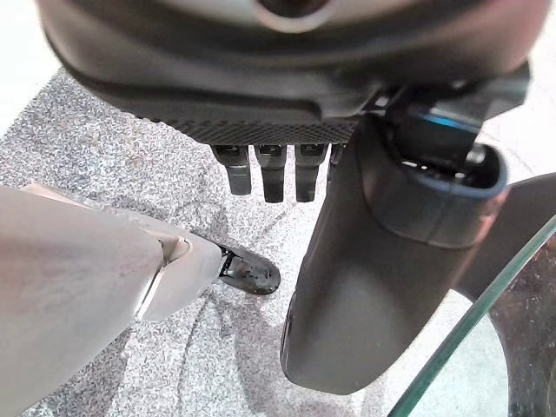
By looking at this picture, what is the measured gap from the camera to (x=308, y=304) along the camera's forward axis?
7.5cm

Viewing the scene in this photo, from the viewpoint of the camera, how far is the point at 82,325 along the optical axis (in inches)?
4.40

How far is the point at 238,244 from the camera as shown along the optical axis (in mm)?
516

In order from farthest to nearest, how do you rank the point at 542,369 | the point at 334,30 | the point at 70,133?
the point at 70,133
the point at 542,369
the point at 334,30

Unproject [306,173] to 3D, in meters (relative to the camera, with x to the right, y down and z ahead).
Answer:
(0.010, -0.031, 0.171)

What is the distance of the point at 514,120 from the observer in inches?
28.93

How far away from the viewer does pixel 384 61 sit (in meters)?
0.044

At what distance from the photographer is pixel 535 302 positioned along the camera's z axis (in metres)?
0.195

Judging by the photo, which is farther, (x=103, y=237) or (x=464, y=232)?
(x=103, y=237)

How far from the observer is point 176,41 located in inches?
1.66

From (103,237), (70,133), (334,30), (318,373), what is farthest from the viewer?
(70,133)

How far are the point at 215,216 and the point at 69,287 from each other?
416mm

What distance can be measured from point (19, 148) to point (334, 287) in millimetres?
643

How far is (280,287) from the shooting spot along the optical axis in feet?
1.719

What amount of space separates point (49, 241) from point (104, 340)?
64mm

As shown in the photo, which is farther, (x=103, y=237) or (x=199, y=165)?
(x=199, y=165)

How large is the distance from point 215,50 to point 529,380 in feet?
0.885

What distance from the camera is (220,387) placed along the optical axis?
1.573 ft

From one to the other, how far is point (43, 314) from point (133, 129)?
1.676ft

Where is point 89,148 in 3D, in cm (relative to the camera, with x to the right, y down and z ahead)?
(-36.9, -13.4, 48.5)

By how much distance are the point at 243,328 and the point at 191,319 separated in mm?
96

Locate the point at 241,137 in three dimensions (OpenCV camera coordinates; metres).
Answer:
(-0.018, -0.031, 0.099)

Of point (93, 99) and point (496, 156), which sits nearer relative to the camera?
point (496, 156)
